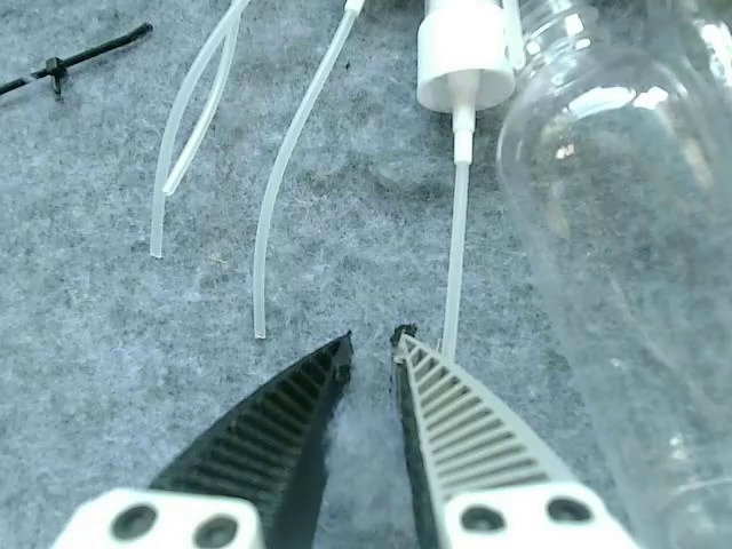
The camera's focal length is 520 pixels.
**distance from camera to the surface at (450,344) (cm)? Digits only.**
13.3

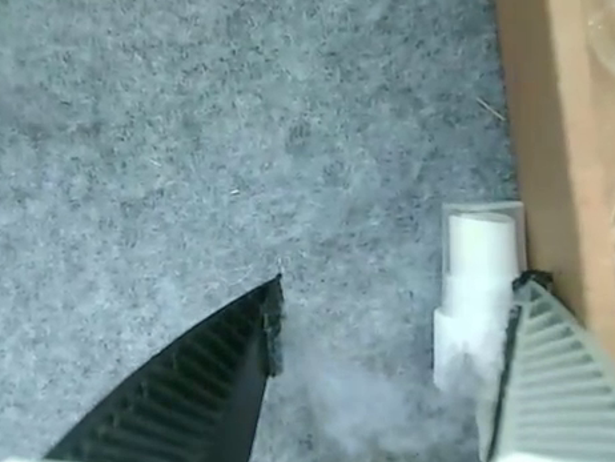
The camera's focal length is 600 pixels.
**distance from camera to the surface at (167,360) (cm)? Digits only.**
10.5

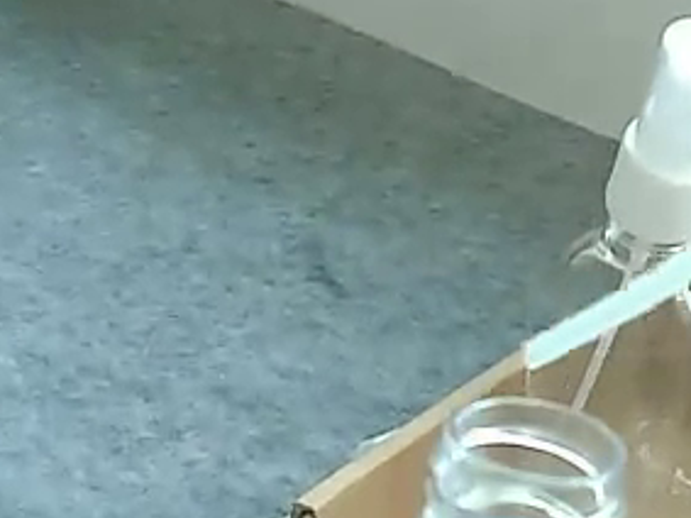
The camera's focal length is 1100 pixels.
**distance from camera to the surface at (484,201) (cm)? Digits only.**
45.8

